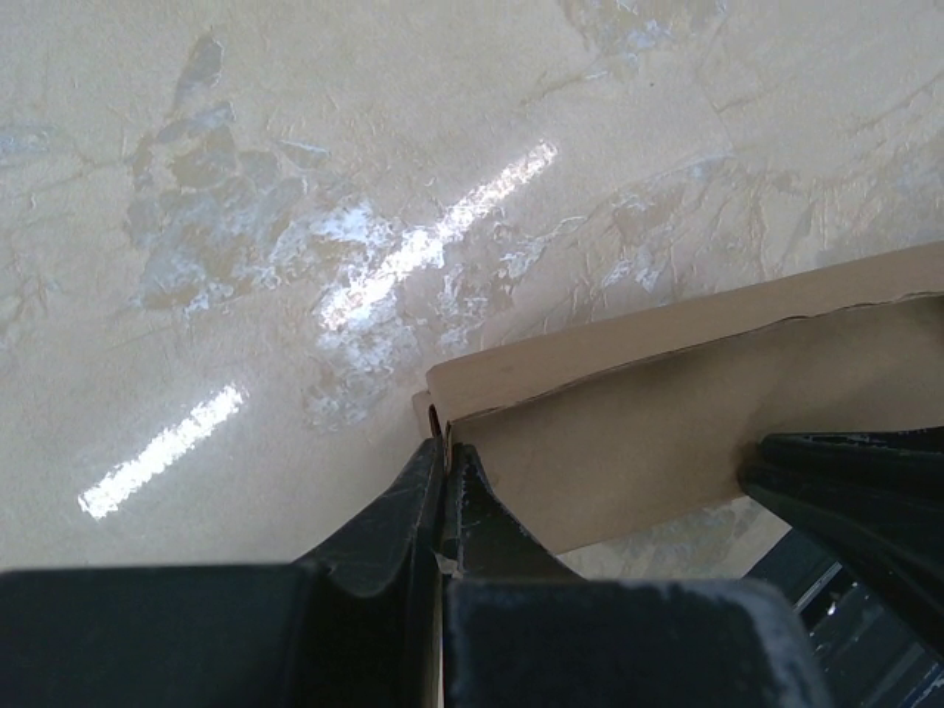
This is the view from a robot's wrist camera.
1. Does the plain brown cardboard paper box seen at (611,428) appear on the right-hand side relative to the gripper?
Yes
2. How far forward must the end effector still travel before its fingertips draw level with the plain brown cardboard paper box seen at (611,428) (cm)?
1.5
